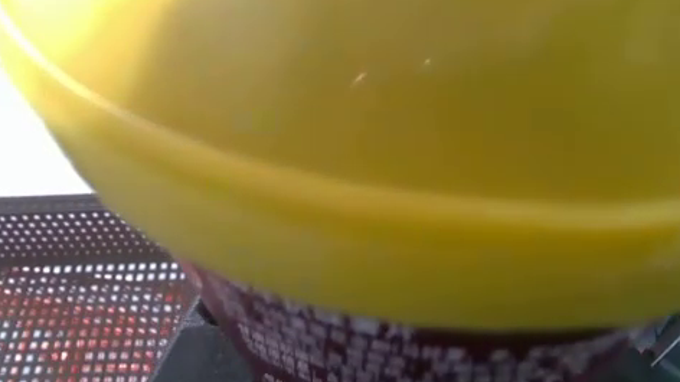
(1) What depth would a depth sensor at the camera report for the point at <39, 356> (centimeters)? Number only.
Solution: 40.3
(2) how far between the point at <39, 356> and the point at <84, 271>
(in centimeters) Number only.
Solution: 8.0
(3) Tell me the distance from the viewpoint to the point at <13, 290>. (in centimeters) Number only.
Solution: 42.9
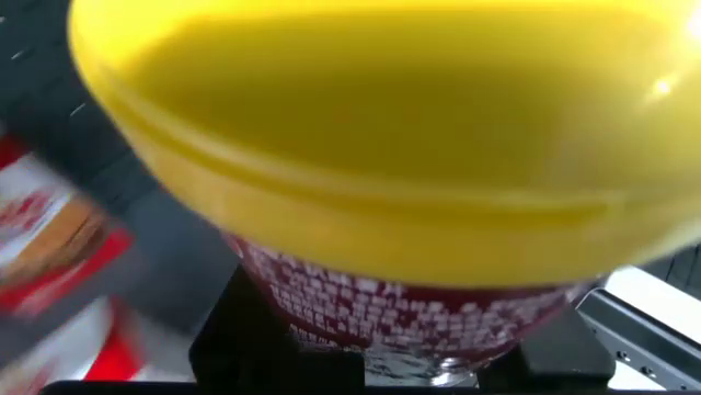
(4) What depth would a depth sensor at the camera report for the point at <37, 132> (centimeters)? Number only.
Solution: 28.0
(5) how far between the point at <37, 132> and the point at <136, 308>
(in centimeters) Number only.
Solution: 16.8
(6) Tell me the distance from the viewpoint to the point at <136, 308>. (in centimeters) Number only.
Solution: 32.7
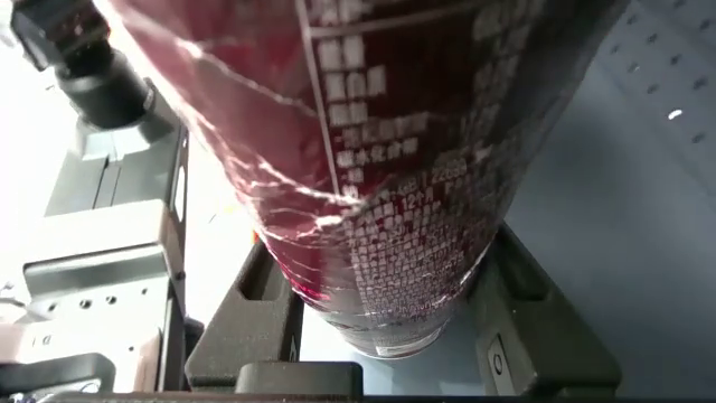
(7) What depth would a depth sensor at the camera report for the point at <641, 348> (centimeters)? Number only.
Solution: 20.1
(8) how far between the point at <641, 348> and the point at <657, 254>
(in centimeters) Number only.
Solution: 6.4
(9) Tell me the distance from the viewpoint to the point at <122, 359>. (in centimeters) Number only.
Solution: 31.6
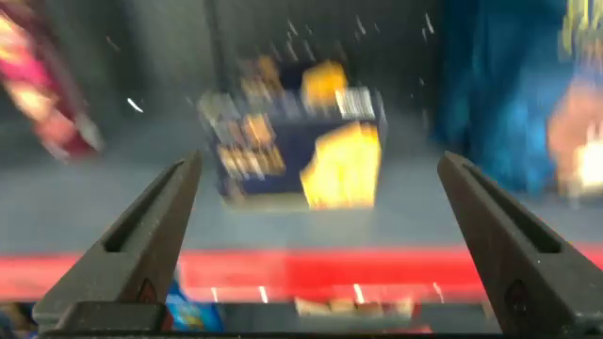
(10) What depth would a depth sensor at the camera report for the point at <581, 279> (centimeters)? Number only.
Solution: 6.9
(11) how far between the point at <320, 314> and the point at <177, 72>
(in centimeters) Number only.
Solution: 53.9
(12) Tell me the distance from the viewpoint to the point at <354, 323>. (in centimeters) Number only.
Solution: 62.1
